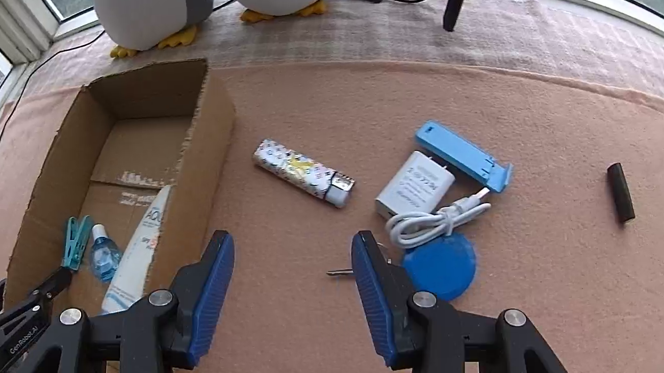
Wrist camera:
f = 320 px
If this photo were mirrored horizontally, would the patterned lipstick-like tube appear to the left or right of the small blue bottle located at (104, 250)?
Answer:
Left.
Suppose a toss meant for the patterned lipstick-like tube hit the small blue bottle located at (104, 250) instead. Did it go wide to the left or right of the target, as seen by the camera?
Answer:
Left.
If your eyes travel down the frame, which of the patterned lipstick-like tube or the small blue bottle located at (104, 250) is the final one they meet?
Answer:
The small blue bottle.
